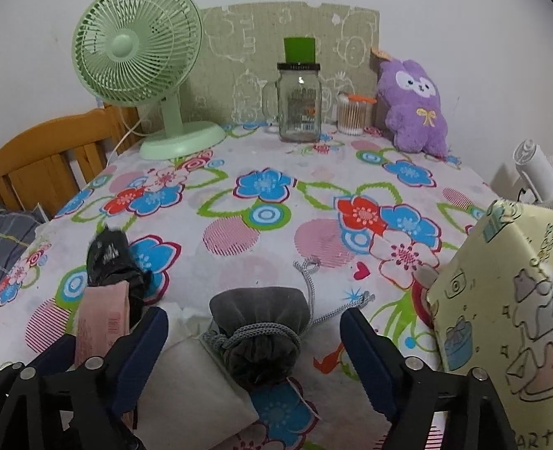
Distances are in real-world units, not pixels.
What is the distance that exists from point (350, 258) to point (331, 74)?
1.453 feet

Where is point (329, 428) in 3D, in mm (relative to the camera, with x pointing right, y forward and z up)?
(32, 105, -109)

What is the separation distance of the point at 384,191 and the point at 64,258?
39.0cm

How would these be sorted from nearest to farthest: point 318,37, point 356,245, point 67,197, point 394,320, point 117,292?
point 117,292 → point 394,320 → point 356,245 → point 318,37 → point 67,197

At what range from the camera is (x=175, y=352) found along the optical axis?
0.115m

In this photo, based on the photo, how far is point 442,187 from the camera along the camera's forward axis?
31.1 cm

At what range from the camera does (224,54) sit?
1.474 ft

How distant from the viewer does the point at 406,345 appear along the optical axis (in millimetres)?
142

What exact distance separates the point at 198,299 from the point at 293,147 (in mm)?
313

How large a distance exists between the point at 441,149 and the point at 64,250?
0.612 metres

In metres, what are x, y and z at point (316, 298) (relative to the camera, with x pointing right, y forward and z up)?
(0.029, 0.177, -0.052)

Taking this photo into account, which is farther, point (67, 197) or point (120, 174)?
point (67, 197)

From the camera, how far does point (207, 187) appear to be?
12.27 inches

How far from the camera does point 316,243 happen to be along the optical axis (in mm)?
224

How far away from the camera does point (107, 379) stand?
0.188 ft

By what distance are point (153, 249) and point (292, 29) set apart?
0.495 meters

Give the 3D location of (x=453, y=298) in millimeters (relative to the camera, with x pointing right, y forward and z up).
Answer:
(109, 124, -41)

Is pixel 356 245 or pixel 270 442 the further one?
pixel 356 245

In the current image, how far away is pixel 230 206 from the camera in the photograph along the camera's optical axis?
27.5 cm

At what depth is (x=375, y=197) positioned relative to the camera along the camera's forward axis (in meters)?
0.285

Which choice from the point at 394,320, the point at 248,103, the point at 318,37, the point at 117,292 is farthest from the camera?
the point at 248,103

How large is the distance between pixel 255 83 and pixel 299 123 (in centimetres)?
18.2

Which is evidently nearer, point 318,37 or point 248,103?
point 318,37
